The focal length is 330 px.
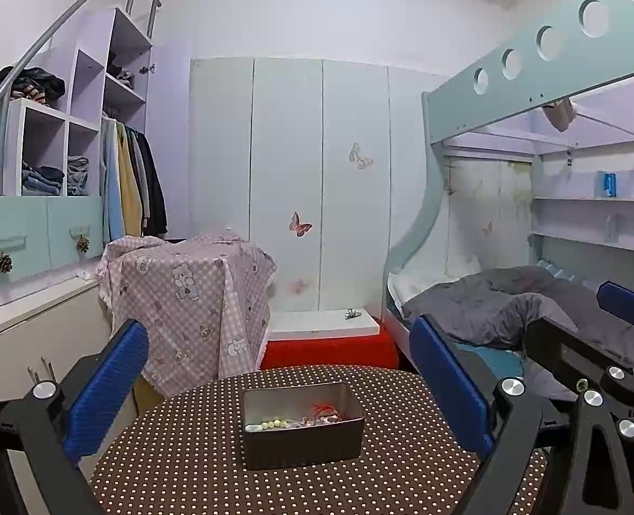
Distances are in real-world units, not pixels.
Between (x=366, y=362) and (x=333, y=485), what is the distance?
1323 millimetres

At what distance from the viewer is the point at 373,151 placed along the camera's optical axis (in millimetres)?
1782

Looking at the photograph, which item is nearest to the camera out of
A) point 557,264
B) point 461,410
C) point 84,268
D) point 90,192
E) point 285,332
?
point 461,410

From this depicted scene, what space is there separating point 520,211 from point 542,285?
27.89 inches

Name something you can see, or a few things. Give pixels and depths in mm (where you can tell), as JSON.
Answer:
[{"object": "red box", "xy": [330, 350], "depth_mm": 1557}, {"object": "grey duvet", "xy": [519, 307], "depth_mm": 1089}, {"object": "brown polka-dot cloth", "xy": [277, 511], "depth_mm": 274}, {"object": "dark metal box", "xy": [301, 425]}]

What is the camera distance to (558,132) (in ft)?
5.196

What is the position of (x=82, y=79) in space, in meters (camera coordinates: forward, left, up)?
(0.998, 0.972, 0.736)

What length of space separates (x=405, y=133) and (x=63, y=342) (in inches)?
74.14

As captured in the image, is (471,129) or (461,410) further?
(471,129)

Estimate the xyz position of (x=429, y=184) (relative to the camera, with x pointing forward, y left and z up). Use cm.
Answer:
(183.2, -65.6, 40.8)

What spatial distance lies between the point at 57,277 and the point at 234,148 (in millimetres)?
1150

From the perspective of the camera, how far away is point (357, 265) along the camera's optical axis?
1.879 meters

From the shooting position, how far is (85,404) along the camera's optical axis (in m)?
0.068

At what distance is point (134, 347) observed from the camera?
0.333ft

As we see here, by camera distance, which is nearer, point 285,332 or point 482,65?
point 482,65

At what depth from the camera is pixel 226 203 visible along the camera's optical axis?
68.30 inches

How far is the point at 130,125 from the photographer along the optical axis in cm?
149.7

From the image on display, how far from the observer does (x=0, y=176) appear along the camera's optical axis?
1.881ft
